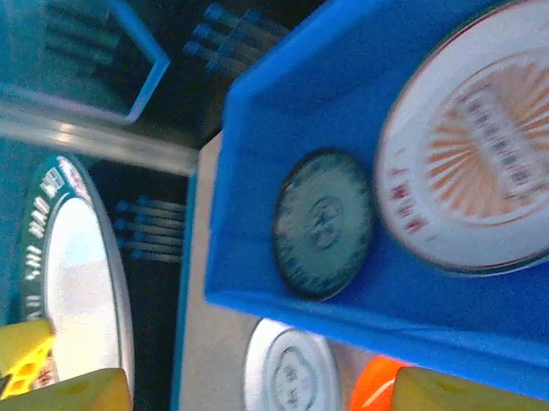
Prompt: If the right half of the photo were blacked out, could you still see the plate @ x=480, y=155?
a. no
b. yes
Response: a

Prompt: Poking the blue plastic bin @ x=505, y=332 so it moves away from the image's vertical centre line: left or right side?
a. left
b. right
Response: a

